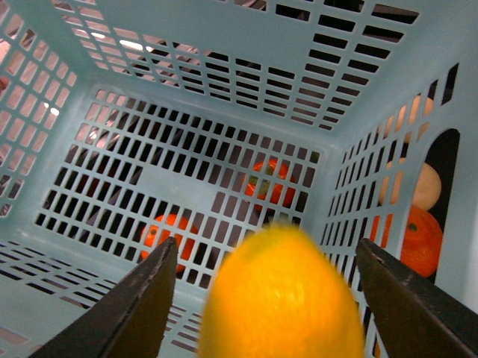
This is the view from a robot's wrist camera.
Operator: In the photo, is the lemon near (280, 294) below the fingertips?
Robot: yes
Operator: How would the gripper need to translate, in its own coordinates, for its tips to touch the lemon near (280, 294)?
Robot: 0.2 inches to the right, 0.4 inches down, 0.4 inches back
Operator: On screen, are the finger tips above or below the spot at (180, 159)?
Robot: below
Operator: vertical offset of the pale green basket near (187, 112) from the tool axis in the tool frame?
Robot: 1.4 inches down
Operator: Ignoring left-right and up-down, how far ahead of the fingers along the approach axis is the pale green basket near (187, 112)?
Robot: 10.9 inches
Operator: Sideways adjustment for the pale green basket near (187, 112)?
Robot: 2.8 inches to the left
